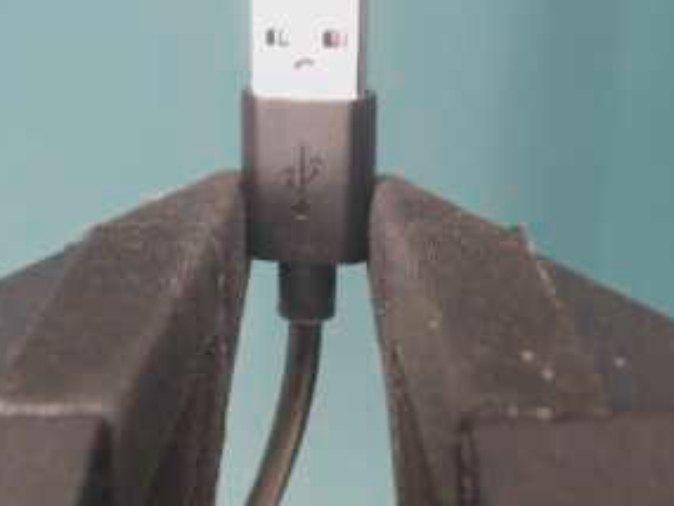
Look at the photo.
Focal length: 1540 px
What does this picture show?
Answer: Two dark gripper fingers are on either side of a black USB plug with a silver metal tip and a cable, in front of a plain teal background.
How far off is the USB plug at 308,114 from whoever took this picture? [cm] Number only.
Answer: 15.4
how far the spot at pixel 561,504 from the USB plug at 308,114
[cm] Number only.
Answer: 8.5
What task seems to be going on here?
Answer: The gripper seems to be holding a USB cable by its plug, perhaps to move it or plug it in.
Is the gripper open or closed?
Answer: Closed on the object between its fingers.
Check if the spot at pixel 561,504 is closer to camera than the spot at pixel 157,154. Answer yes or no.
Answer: Yes.
